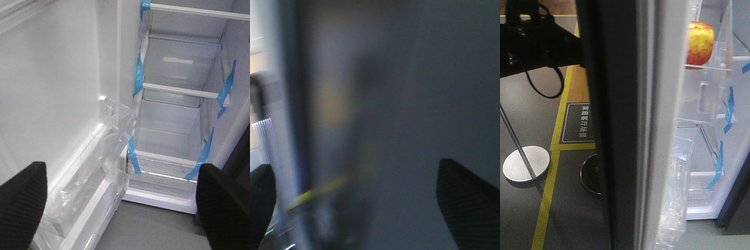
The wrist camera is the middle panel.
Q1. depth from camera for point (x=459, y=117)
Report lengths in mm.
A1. 161 mm from the camera.

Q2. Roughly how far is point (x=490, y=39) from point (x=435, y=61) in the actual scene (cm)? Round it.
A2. 4 cm or so.

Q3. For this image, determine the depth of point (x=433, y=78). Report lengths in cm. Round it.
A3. It's about 17 cm away.

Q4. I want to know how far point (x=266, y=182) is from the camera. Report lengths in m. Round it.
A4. 0.11 m, roughly.

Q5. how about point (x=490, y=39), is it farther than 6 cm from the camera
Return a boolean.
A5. True

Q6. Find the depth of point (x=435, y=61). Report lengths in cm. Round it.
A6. Approximately 16 cm.

